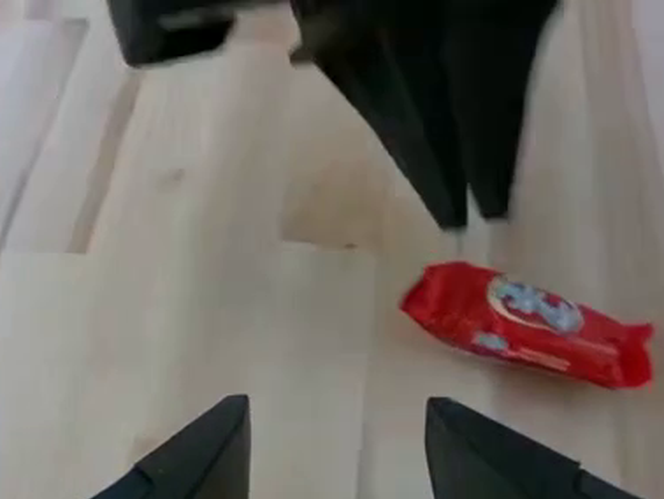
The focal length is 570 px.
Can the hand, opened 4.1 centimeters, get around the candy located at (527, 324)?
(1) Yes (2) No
1
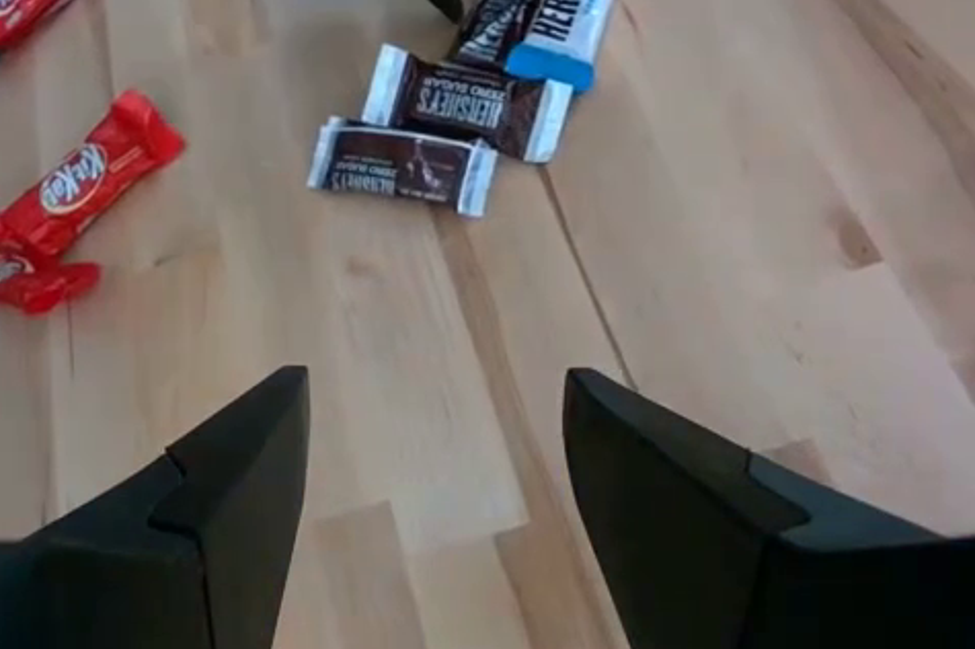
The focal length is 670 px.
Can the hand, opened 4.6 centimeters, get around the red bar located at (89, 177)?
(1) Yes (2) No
1
